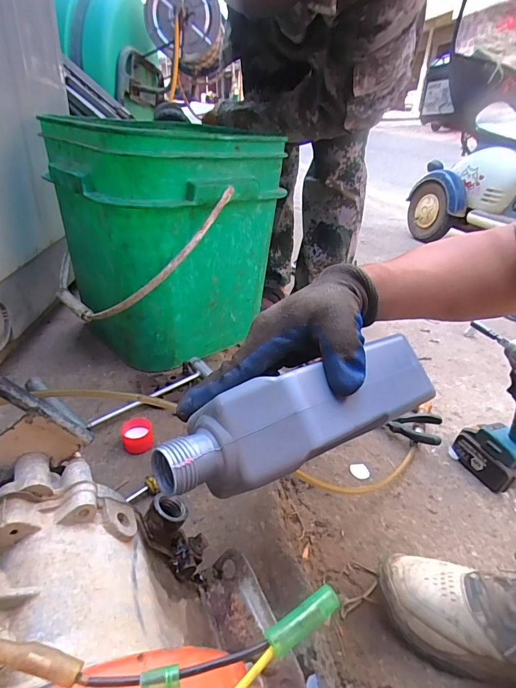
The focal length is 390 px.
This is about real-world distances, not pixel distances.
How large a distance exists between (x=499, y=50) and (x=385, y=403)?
97.96 inches

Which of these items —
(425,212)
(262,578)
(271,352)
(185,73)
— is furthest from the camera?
(425,212)

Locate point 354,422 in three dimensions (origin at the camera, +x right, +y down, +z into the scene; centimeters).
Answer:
(6.2, 5.1, 25.4)

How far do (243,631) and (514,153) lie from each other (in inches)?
89.46

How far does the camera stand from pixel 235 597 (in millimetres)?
252

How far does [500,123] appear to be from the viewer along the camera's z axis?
2157 millimetres

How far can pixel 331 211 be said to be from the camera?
2.818ft

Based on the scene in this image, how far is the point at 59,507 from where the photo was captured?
189 millimetres

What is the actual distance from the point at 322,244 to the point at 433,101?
1890mm

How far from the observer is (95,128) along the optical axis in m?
0.467

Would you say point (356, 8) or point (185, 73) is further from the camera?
point (185, 73)

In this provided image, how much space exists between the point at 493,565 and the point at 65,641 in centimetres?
60.2

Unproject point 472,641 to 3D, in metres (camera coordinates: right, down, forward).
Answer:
(0.219, 0.303, 0.401)

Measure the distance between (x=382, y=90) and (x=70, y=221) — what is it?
0.551 meters

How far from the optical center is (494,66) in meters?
1.987

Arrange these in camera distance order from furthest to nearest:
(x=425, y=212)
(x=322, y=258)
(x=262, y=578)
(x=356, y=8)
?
(x=425, y=212) → (x=322, y=258) → (x=356, y=8) → (x=262, y=578)

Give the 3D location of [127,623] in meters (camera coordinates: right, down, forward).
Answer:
(-0.054, 0.116, 0.162)

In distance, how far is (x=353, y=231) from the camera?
0.881 meters

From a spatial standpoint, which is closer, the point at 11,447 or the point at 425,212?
the point at 11,447

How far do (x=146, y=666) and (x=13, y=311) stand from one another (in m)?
0.591

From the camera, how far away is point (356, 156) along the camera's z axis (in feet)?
2.579

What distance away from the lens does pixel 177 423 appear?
531 mm

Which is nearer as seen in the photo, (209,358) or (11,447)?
(11,447)
